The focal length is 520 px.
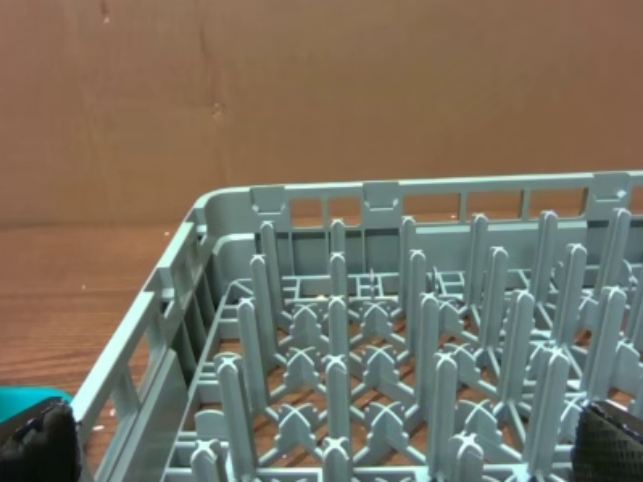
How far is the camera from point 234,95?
572 millimetres

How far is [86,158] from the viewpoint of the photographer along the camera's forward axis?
61.1cm

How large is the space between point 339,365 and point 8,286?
423 mm

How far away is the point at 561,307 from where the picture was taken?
0.378 meters

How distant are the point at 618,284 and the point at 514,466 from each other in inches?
8.67

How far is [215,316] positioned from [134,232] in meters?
0.245

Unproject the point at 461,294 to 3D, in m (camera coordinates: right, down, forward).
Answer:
(0.121, 0.046, 0.451)

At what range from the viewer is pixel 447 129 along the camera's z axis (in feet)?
1.913

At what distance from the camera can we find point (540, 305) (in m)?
0.423

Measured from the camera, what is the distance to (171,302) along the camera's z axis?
333mm

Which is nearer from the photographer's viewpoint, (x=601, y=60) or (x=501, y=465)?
(x=501, y=465)

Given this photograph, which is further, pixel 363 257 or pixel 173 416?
pixel 363 257

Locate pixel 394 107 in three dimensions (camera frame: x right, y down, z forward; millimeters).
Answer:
(80, -147, 573)

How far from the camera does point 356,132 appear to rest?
587 millimetres

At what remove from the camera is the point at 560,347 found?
382 mm

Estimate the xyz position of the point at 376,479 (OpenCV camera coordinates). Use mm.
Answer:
(28, 122, 268)

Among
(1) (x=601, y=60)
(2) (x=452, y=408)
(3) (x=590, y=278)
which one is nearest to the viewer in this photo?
(2) (x=452, y=408)

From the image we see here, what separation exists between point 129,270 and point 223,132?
0.182m

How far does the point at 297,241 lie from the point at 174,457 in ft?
0.688

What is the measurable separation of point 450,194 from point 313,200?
0.405 ft

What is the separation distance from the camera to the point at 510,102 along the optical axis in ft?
1.868

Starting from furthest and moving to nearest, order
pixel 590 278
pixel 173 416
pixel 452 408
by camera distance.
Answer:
pixel 590 278
pixel 173 416
pixel 452 408

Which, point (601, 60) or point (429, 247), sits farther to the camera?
point (601, 60)
